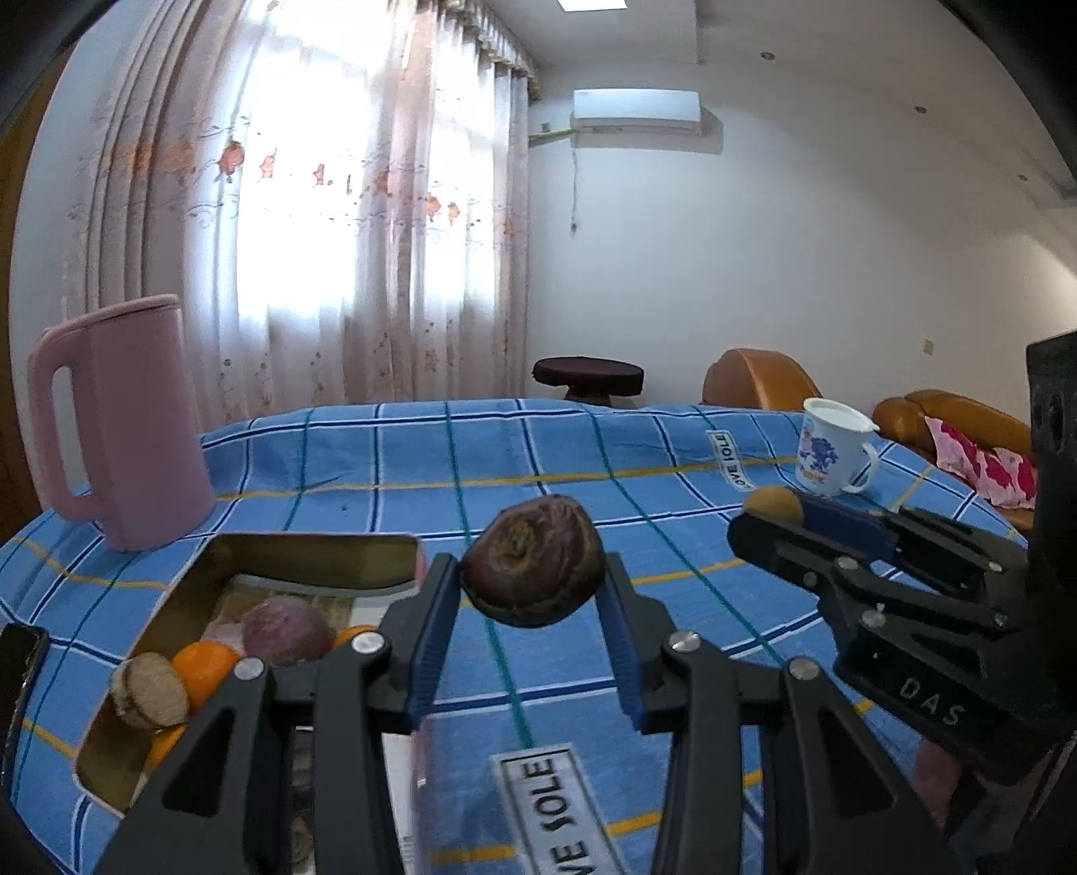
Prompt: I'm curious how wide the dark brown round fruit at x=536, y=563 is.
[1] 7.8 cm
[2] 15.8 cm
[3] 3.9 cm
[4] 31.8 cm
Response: [3] 3.9 cm

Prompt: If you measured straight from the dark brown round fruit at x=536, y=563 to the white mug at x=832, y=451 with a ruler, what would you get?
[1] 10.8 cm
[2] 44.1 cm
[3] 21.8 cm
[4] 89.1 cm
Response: [2] 44.1 cm

